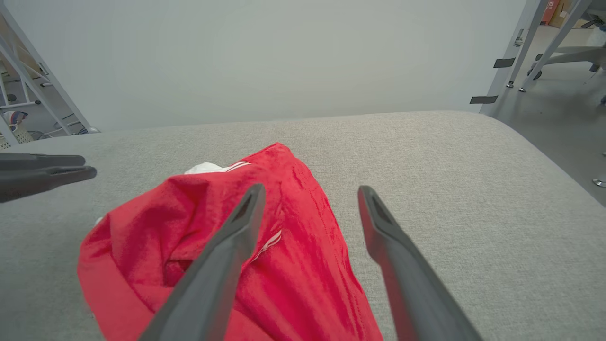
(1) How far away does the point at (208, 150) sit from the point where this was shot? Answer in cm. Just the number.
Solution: 35.3
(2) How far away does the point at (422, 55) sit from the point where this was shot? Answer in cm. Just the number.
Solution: 52.9
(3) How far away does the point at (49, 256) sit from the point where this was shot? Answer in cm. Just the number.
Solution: 23.2
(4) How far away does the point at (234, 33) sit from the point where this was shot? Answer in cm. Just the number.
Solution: 51.7
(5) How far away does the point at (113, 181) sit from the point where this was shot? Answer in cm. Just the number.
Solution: 31.2
